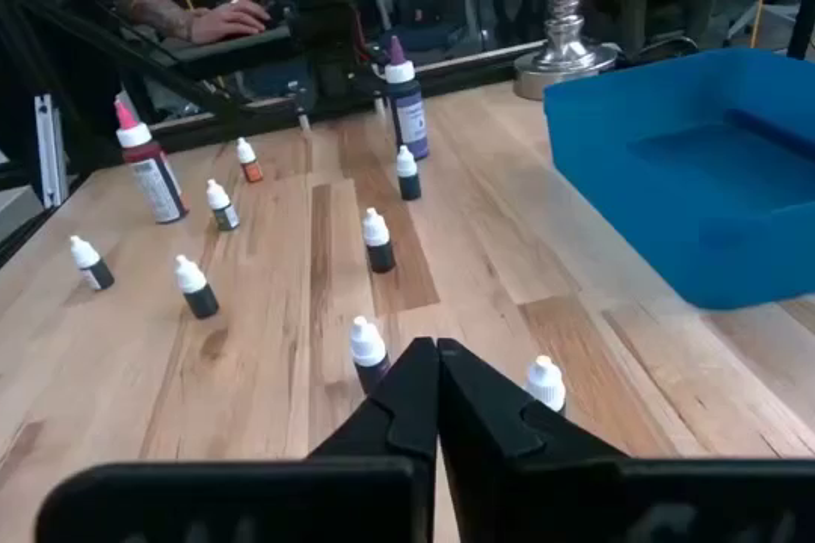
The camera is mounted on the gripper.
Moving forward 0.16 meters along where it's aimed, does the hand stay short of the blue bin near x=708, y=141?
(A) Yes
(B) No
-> (A)
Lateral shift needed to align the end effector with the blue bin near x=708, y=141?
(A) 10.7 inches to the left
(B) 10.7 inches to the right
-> (B)
